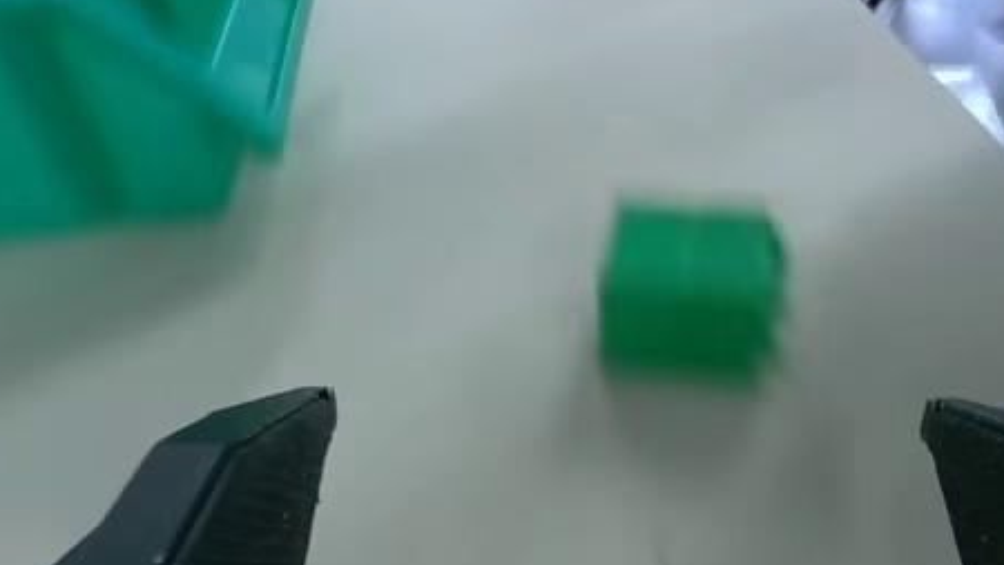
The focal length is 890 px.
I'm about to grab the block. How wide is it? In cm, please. 4.1 centimetres
